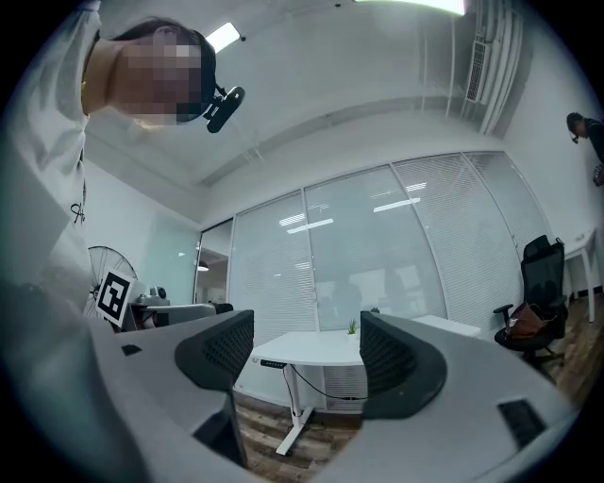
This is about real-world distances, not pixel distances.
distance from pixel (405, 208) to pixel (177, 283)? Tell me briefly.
9.8 feet or so.

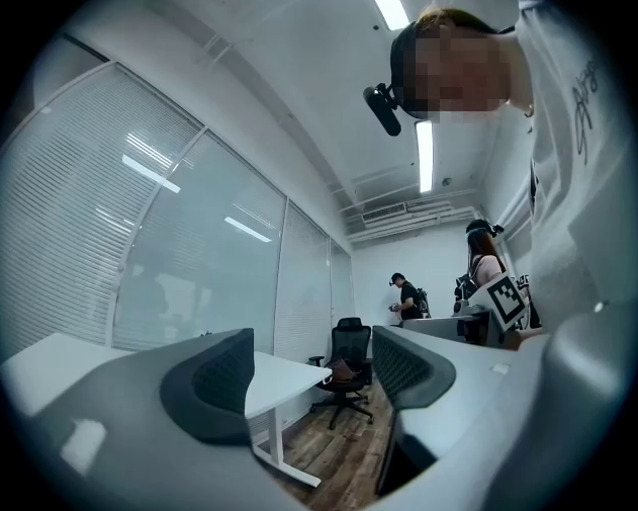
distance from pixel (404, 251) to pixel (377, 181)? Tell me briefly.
5.0 feet or so.

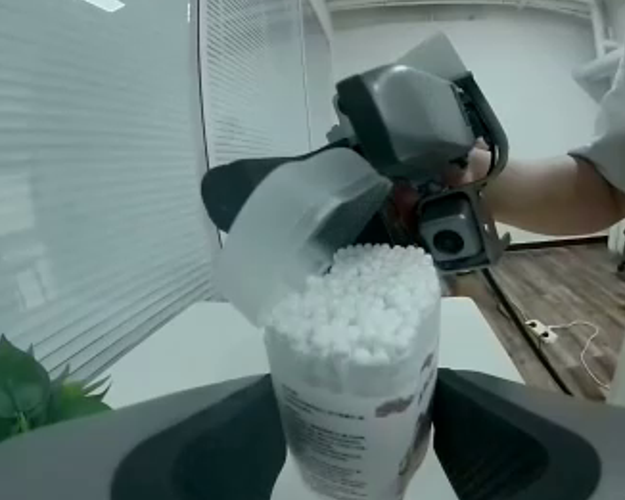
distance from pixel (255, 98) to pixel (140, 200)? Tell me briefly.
2.1 feet or so.

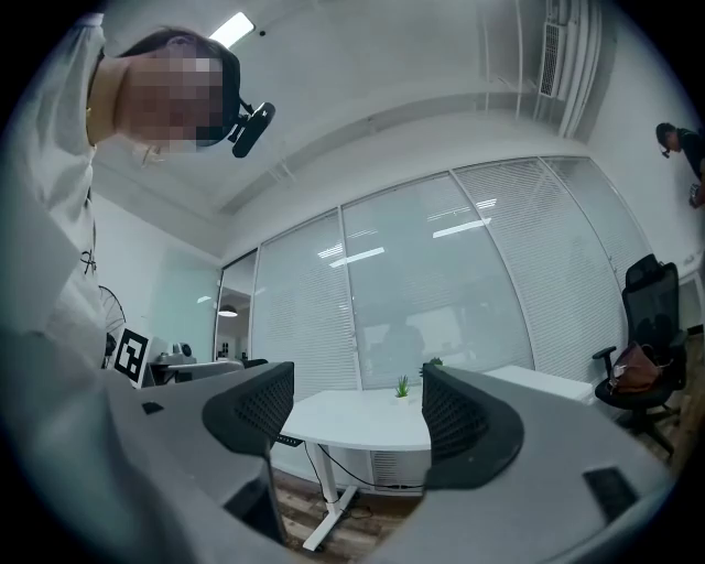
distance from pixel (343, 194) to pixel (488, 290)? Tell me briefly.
4.8 feet or so.

